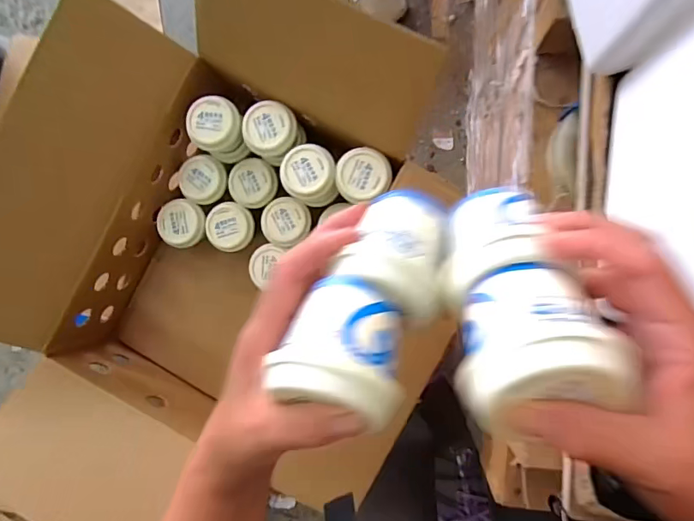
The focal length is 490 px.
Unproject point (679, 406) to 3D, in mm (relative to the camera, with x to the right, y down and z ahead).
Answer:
(139, 61, 204)

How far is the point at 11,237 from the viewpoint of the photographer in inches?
24.61

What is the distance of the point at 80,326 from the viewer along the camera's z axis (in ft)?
2.27

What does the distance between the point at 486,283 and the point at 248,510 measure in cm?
20.9

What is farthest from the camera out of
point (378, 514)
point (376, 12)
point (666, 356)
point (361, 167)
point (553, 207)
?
point (376, 12)

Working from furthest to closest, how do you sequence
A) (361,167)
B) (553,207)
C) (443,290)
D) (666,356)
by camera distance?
(361,167) → (553,207) → (443,290) → (666,356)

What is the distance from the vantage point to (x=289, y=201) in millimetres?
684

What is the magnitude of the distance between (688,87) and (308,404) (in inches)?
12.80

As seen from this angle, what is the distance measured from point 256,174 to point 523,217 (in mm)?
496

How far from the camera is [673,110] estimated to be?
34.6 cm

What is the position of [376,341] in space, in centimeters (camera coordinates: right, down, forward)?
(1.5, 4.1, 24.9)

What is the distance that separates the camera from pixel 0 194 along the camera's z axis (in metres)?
0.60

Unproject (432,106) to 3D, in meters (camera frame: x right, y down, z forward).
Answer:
(0.215, -0.387, 1.226)

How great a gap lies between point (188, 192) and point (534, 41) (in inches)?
19.74

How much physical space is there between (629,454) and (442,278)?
0.388 ft

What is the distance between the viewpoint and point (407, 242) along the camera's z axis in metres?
0.27

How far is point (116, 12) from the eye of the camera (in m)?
0.57

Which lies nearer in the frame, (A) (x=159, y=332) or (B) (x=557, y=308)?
(B) (x=557, y=308)

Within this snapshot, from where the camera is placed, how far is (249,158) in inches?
27.15

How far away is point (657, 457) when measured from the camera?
197 millimetres

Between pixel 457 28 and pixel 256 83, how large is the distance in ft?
2.68

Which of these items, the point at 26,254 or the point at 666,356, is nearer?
the point at 666,356

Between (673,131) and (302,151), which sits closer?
(673,131)
